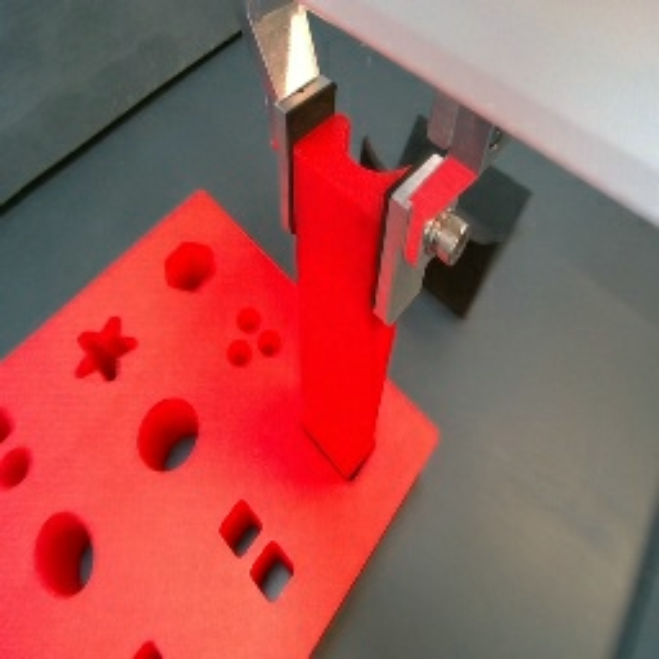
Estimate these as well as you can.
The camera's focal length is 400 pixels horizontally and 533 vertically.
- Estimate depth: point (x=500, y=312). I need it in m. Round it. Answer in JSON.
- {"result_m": 0.34}
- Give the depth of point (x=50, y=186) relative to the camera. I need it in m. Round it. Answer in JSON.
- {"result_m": 0.38}
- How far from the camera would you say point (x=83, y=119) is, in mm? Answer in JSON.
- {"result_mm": 395}
